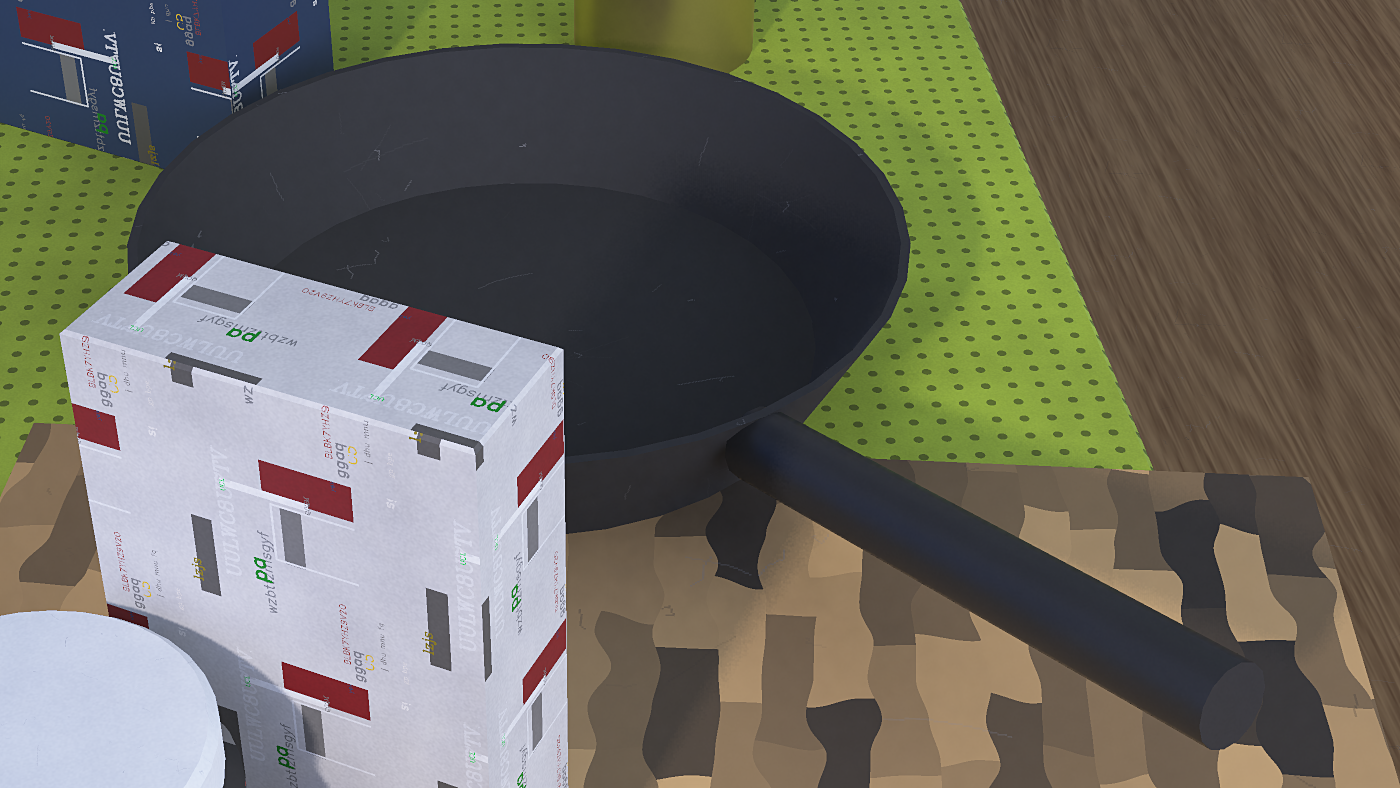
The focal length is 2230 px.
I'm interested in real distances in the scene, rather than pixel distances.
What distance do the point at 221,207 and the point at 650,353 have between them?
0.15 meters

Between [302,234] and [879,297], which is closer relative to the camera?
[879,297]

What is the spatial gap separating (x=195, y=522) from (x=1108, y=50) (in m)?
2.03

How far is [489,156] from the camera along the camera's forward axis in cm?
78.8

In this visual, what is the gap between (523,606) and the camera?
0.45 meters

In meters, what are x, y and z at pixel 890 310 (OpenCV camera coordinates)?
(0.056, -0.025, 0.660)

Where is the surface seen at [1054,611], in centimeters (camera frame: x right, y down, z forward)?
(8.4, 5.1, 52.8)

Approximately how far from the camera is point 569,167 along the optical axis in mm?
790

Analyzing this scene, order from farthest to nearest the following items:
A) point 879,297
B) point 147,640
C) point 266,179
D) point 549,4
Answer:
1. point 549,4
2. point 266,179
3. point 879,297
4. point 147,640

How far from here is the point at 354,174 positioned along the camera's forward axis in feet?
2.52

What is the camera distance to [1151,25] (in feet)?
7.94

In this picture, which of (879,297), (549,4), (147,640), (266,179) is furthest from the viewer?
(549,4)

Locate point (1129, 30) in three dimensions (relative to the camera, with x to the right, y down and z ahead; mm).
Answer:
(463, -392, 2409)

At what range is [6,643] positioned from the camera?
1.494ft

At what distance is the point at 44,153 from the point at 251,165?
4.29 inches

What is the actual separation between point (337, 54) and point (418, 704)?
471mm

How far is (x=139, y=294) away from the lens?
44.3cm

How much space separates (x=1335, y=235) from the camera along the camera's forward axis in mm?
2086

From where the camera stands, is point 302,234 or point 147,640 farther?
point 302,234

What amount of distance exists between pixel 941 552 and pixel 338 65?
1.326ft

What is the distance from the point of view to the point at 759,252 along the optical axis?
758 millimetres

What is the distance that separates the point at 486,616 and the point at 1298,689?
0.27m
